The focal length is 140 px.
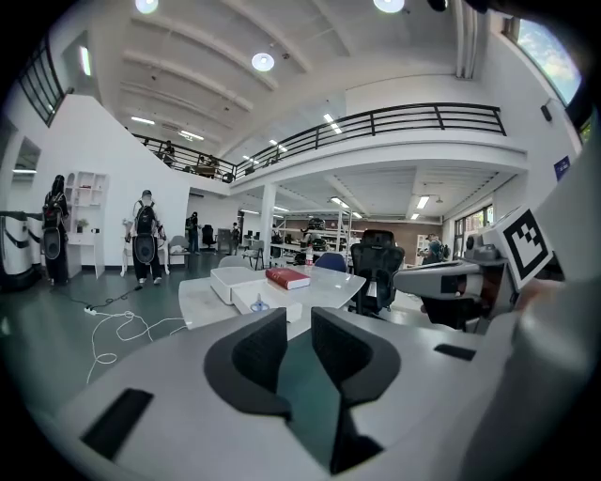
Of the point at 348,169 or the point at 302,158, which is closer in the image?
the point at 348,169

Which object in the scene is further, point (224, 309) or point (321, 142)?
point (321, 142)

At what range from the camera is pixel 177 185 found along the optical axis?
2.519m

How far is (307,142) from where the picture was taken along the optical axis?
3147 mm

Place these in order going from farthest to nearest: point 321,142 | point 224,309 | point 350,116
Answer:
point 321,142
point 350,116
point 224,309

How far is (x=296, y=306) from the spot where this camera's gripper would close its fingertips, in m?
0.402

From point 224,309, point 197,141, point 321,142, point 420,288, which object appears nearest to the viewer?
point 420,288

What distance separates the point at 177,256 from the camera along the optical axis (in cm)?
259.2

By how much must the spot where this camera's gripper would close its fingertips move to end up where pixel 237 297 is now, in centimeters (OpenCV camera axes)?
(-24.3, 16.3, 37.0)

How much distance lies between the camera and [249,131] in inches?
167.25

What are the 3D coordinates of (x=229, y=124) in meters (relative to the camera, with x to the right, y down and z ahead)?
(-2.884, -4.679, 4.487)

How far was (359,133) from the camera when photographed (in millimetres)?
2347

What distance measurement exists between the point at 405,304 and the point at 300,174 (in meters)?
3.329

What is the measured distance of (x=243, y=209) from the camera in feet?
18.651

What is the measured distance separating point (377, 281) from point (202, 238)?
5.576m

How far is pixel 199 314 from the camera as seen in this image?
40.3 centimetres

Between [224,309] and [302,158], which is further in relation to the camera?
[302,158]

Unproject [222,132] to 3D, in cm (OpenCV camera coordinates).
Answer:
(-334.0, -453.8, 475.8)

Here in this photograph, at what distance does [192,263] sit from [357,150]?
456.3 centimetres

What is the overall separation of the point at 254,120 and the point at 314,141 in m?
3.077

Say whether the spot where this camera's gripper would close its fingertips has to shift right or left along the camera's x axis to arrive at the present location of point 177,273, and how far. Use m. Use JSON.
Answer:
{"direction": "left", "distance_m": 2.550}

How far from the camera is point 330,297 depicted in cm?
69.6

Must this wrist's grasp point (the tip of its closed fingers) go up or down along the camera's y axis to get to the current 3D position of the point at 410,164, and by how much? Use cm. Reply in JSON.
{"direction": "up", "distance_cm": 122.2}

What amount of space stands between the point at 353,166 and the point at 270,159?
8.849 ft

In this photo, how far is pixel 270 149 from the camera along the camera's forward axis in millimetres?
3975

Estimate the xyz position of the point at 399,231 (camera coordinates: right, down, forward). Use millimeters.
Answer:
(4035, -309, 5097)

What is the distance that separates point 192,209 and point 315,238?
173.44 inches
